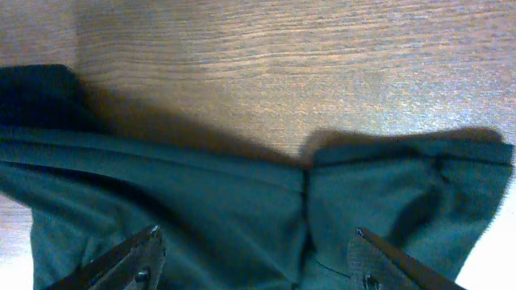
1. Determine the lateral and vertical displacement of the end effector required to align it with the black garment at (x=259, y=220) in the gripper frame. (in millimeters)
It's 3 mm right and 99 mm down in the gripper's frame.
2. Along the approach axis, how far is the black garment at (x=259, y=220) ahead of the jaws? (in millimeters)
Roughly 125 mm ahead of the tips.
